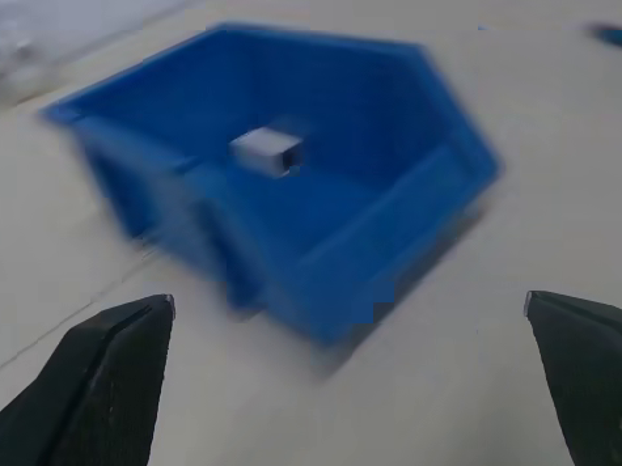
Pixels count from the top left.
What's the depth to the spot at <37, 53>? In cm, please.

Its depth is about 54.0 cm.

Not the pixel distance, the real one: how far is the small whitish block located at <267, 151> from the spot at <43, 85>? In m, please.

approx 0.356 m

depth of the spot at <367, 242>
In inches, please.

Approximately 7.6 in.

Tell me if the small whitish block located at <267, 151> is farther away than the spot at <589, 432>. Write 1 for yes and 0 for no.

1

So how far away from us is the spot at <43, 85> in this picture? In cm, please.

Depth: 53.6 cm.

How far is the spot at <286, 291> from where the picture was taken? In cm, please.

It's about 17.3 cm away.

